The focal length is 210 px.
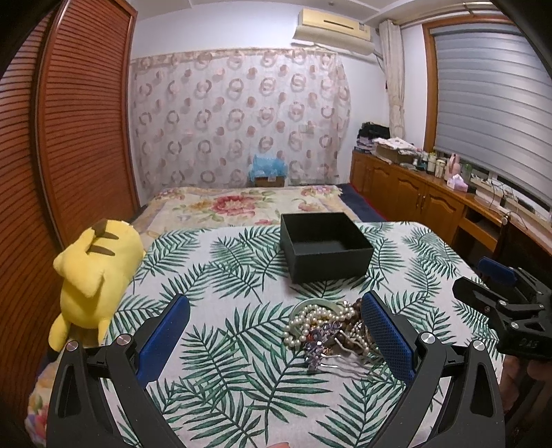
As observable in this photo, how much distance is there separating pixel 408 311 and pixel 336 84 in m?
2.328

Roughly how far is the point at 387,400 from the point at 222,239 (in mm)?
386

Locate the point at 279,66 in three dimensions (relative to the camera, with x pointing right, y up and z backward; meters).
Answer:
(0.036, 1.680, -1.636)

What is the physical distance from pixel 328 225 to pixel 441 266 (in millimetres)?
265

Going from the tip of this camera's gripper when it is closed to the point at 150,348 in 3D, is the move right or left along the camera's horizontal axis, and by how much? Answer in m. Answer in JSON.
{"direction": "left", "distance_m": 0.048}

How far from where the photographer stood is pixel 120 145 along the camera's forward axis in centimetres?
90.2

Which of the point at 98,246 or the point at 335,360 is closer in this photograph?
the point at 335,360

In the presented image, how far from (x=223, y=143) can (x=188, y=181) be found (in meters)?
0.537

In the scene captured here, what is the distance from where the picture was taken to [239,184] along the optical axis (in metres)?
2.191

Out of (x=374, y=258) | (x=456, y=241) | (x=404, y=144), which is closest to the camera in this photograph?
(x=374, y=258)

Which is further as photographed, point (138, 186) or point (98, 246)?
point (138, 186)

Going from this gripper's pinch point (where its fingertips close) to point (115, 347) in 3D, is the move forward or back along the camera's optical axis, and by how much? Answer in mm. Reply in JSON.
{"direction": "back", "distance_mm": 77}

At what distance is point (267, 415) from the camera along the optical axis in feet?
0.492

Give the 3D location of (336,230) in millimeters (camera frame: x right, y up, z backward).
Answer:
(121, 9, -409)

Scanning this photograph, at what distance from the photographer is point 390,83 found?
1.582 m

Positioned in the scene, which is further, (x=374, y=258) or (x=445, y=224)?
(x=445, y=224)

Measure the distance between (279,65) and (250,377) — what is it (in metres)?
2.343

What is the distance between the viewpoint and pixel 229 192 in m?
1.421

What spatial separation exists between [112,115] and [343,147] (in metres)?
2.195

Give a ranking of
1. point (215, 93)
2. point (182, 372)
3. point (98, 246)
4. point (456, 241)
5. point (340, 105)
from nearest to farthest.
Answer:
point (182, 372) → point (98, 246) → point (456, 241) → point (215, 93) → point (340, 105)

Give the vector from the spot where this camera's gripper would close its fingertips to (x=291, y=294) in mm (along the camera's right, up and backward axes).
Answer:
(23, -51, -166)

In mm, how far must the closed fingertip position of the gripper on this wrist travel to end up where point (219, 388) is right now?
144

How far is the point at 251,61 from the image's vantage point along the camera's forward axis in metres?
1.569

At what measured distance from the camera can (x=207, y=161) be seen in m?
1.998

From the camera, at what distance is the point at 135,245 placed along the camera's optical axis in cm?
59.9

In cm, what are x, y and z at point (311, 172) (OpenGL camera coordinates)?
(38.5, 67.2, -222.5)

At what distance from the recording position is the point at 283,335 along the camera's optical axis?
0.233 m
